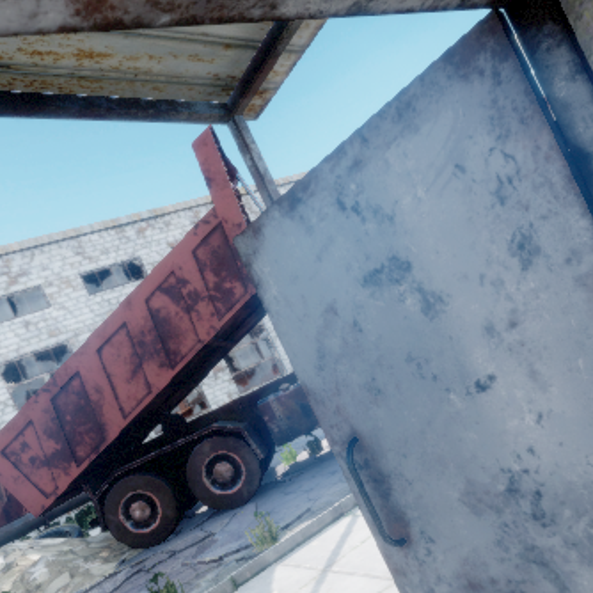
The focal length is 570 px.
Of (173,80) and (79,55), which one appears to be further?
(173,80)

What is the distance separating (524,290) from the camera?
152cm

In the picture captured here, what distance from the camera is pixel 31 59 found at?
7.45 feet

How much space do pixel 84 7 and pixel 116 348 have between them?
8987 millimetres

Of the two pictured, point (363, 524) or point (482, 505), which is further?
point (363, 524)

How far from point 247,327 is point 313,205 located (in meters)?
10.1

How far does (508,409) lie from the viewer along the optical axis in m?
1.61

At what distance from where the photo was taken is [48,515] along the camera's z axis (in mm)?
16824

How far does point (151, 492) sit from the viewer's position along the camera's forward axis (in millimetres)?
9147

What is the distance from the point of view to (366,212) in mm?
1803

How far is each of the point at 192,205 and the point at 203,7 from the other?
92.1 ft

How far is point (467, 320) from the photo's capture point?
5.40 feet

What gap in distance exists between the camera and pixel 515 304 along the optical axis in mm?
1542

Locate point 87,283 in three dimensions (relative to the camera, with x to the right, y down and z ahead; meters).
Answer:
(-11.91, -0.53, 32.56)

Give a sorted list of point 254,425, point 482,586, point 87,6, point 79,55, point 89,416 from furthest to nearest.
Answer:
point 254,425 > point 89,416 > point 79,55 > point 482,586 > point 87,6

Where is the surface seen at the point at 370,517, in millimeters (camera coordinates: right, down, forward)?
(282, 856, 2085)

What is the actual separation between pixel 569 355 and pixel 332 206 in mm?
841

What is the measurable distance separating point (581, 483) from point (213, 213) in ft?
27.6

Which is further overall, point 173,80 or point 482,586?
point 173,80

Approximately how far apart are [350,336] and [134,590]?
264 inches

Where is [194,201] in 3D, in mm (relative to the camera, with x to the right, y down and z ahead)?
(-5000, -4378, 28484)

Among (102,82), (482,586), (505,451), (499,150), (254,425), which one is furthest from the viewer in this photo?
(254,425)

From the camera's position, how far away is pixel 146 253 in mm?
26530
